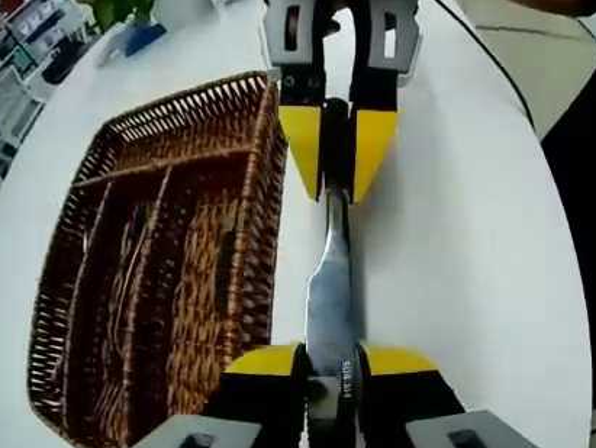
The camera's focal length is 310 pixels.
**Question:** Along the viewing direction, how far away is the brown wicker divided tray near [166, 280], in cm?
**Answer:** The camera is 22.5 centimetres from the brown wicker divided tray near [166, 280].

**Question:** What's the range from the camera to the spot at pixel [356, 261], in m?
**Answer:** The depth is 0.213 metres.

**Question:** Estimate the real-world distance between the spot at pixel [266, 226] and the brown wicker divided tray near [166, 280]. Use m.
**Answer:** I'd say 0.092 metres.

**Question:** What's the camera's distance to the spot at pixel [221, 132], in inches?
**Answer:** The spot at pixel [221, 132] sits about 12.1 inches away.

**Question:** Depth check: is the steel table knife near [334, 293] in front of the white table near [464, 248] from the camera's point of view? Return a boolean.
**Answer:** true

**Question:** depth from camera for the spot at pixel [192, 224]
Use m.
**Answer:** 0.260 metres.

